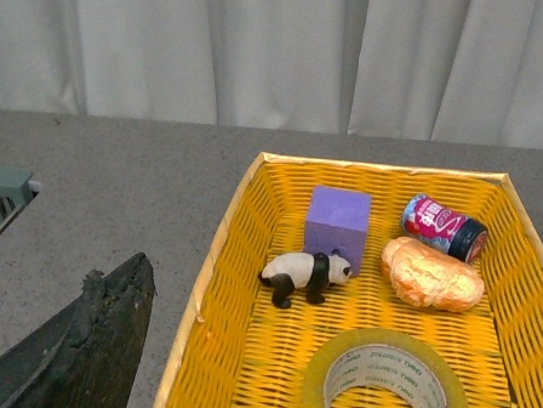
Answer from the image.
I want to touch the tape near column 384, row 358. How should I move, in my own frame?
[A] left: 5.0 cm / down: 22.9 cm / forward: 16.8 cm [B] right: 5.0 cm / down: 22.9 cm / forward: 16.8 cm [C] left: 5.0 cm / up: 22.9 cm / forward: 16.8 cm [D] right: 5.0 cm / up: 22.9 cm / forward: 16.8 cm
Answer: B
